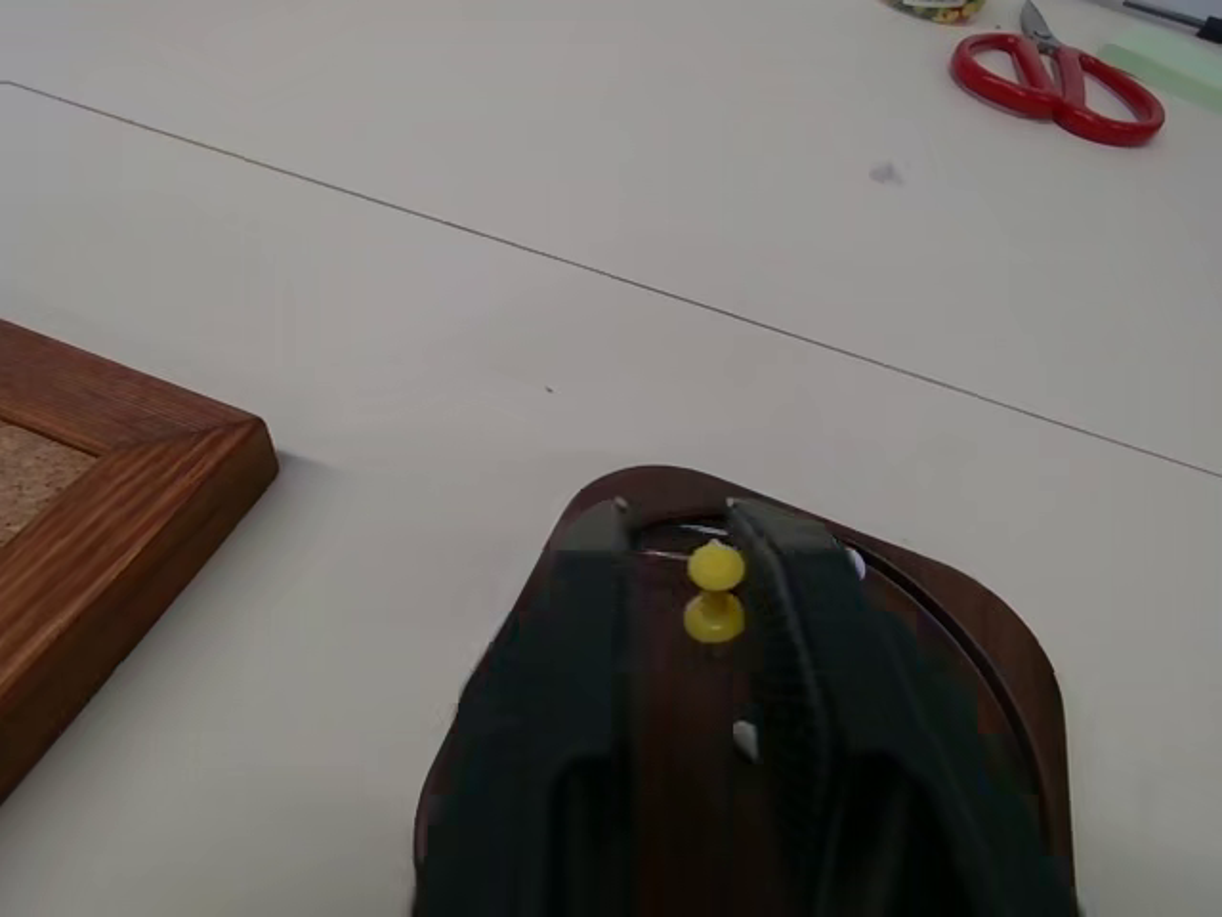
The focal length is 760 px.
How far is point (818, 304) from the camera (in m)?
0.213
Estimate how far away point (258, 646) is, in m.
0.127
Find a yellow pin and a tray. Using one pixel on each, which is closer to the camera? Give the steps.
Yellow pin: at (715, 587), depth ≈ 9.5 cm
Tray: at (991, 660), depth ≈ 13.5 cm
Depths: 9.5 < 13.5
Closer: yellow pin
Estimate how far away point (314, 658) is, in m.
0.127
